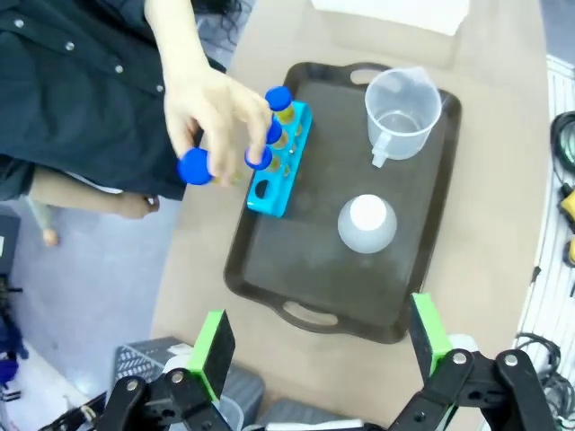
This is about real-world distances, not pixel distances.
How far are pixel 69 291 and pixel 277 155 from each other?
1995mm

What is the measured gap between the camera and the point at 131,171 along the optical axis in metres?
0.64

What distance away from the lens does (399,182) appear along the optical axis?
0.47m

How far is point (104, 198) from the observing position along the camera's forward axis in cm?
75.7

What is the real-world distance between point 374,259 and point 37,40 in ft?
1.98

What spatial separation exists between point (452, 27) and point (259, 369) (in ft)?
2.19

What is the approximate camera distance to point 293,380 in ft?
1.56

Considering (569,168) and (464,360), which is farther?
(569,168)

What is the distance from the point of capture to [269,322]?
1.629ft

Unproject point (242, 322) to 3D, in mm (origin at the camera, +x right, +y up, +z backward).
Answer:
(-76, -165, -507)

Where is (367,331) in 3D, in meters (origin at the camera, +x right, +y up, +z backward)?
(0.113, -0.160, -0.442)

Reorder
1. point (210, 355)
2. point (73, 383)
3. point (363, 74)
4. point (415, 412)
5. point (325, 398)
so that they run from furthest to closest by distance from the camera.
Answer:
point (73, 383) > point (363, 74) > point (325, 398) > point (210, 355) > point (415, 412)

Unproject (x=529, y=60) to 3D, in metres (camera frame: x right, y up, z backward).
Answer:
(0.444, 0.296, -0.431)

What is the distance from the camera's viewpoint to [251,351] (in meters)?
0.50

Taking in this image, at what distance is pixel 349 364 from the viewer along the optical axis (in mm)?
460

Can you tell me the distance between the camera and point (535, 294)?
514 millimetres

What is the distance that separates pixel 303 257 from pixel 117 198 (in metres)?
0.58

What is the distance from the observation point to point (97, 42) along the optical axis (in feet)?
1.30

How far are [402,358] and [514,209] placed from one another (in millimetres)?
289

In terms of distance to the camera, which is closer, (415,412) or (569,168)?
(415,412)

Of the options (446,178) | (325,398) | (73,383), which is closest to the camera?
(446,178)

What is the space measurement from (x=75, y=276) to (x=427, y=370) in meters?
2.19
